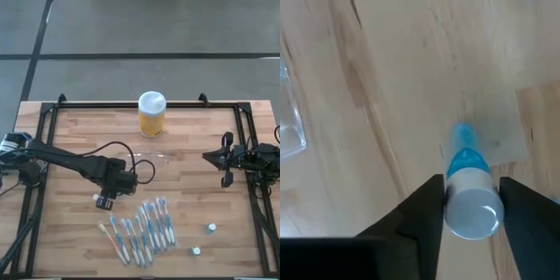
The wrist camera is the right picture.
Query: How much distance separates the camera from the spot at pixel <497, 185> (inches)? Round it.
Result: 7 in.
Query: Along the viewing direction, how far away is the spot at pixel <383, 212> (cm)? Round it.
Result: Close to 20 cm.
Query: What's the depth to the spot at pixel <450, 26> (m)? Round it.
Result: Looks like 0.16 m.
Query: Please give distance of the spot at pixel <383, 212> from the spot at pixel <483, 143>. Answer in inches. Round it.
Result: Close to 4 in.
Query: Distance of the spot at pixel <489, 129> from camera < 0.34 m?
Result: yep
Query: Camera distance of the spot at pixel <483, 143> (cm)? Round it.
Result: I'd say 17 cm.
